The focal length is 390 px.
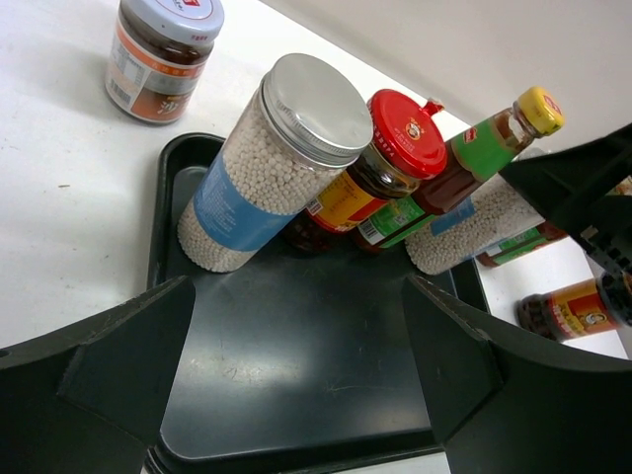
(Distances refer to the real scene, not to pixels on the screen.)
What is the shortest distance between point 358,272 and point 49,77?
28.7 cm

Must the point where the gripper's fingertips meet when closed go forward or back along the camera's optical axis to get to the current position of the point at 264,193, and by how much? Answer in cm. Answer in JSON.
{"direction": "forward", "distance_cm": 4.8}

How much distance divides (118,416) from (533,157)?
0.317 m

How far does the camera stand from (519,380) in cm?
6.8

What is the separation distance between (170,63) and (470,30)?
46.4 centimetres

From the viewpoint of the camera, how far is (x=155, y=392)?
11.5 centimetres

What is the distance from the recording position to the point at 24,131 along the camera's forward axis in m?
0.247

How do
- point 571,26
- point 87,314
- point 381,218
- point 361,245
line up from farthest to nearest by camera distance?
point 571,26, point 361,245, point 381,218, point 87,314

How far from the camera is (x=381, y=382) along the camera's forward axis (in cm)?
31.7

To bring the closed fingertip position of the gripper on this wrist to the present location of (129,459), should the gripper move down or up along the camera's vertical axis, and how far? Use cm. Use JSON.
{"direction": "down", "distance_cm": 4.0}

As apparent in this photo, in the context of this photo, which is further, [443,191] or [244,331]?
[443,191]

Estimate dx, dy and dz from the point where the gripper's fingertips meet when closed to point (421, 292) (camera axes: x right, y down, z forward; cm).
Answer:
(4.2, 0.0, -2.2)

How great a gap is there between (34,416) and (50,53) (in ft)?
1.015

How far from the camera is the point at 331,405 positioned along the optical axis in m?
0.283

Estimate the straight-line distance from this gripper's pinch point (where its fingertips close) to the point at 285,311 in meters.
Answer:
0.152

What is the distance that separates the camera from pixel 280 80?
0.167m

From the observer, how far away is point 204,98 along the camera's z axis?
1.135 feet

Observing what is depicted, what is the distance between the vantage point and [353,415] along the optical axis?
0.289 metres

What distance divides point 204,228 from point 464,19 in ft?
1.633

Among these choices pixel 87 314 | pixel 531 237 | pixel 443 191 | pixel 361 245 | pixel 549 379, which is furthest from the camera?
pixel 531 237

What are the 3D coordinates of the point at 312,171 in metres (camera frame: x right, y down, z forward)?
(0.002, -0.034, 0.183)

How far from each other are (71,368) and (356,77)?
51.6 cm

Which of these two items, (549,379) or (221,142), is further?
(221,142)

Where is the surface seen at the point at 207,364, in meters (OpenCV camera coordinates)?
(-0.065, 0.079, 0.248)

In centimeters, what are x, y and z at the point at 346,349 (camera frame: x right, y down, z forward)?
(3.0, 8.6, 31.2)

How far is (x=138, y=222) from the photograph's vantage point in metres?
0.263

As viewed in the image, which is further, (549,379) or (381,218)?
(381,218)
